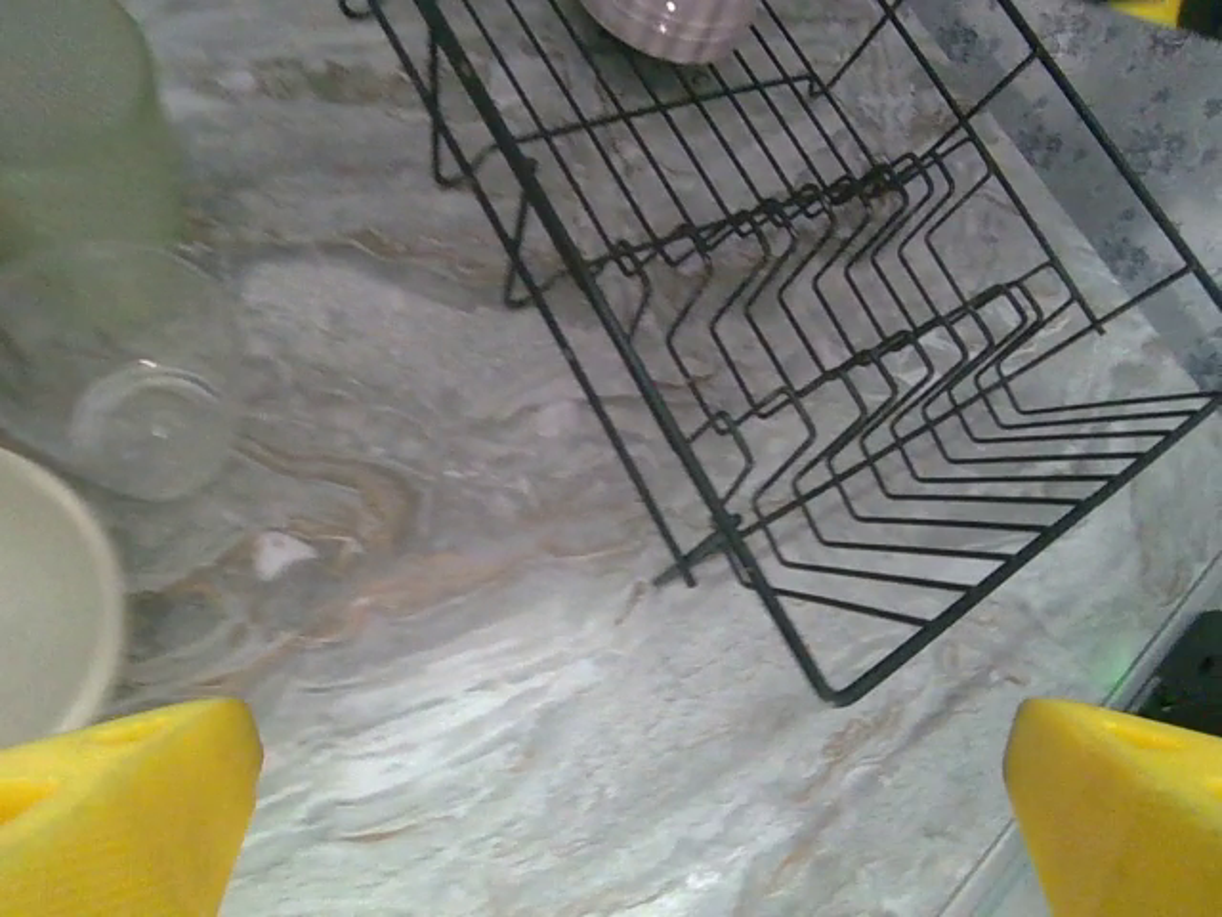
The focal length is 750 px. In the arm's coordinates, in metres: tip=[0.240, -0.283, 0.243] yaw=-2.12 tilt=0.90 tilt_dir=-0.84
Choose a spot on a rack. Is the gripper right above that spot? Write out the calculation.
Rack: at (724, 524)
Where the gripper would land: (431, 766)
Gap right in the picture ≈ 0.070 m
Gap up in the picture ≈ 0.069 m
Picture right, in the arm's axes = (cos(yaw), sin(yaw)) = (cos(-2.12), sin(-2.12)) = (-0.522, -0.853)
Picture up, in the arm's axes = (-sin(yaw), cos(yaw)) = (0.853, -0.522)
Move = gap right × picture right + gap up × picture up = 0.070 × (-0.522, -0.853) + 0.069 × (0.853, -0.522) = (0.022, -0.096) m
Target = tip + move = (0.240, -0.283) + (0.022, -0.096) = (0.262, -0.379) m
Length of the move = √(0.022² + (-0.096)²) = 0.098 m
Lined up (within 0.02 m)? 0.098 ≥ 0.02, so no
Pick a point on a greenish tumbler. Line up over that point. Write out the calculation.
Greenish tumbler: at (77, 115)
Where the gripper would land: (431, 766)
Gap right in the picture ≈ -0.130 m
Gap up in the picture ≈ 0.168 m
Picture right, in the arm's axes = (cos(yaw), sin(yaw)) = (cos(-2.12), sin(-2.12)) = (-0.522, -0.853)
Picture up, in the arm's axes = (-sin(yaw), cos(yaw)) = (0.853, -0.522)
Move = gap right × picture right + gap up × picture up = -0.130 × (-0.522, -0.853) + 0.168 × (0.853, -0.522) = (0.211, 0.023) m
Target = tip + move = (0.240, -0.283) + (0.211, 0.023) = (0.451, -0.260) m
Length of the move = √(0.211² + 0.023²) = 0.212 m
Lined up already (within 0.02 m)? 0.212 ≥ 0.02, so no
